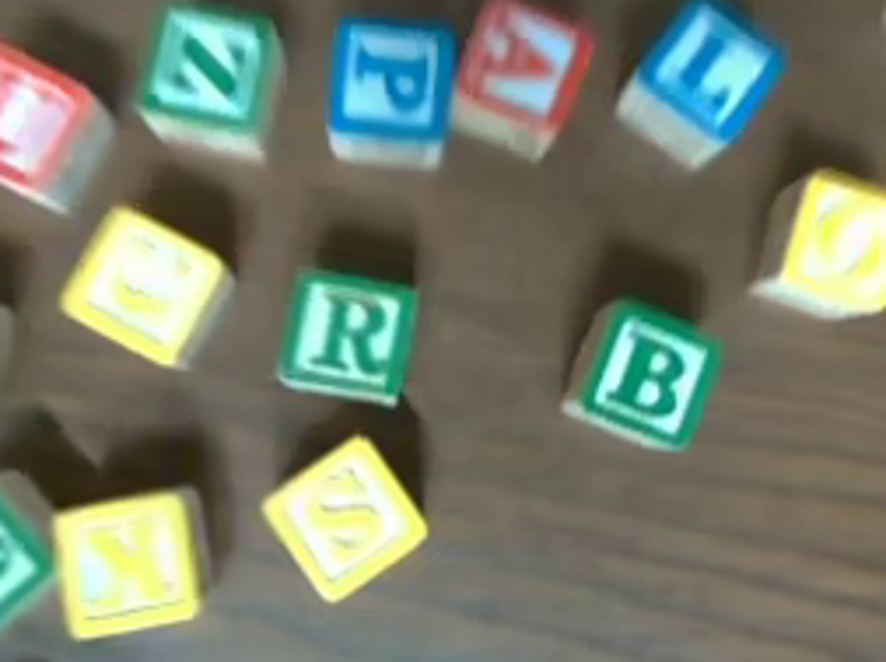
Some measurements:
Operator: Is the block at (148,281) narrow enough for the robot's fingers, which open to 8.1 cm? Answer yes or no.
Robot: Yes
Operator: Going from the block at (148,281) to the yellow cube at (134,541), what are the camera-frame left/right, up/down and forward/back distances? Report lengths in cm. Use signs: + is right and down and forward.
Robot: -0.2, 6.2, -0.7
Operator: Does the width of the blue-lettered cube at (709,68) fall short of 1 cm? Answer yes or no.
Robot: No
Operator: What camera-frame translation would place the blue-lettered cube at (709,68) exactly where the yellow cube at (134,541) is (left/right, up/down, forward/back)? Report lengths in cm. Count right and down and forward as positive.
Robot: -14.2, 11.8, -2.4
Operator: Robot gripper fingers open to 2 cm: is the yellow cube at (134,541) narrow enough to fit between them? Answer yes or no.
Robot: No
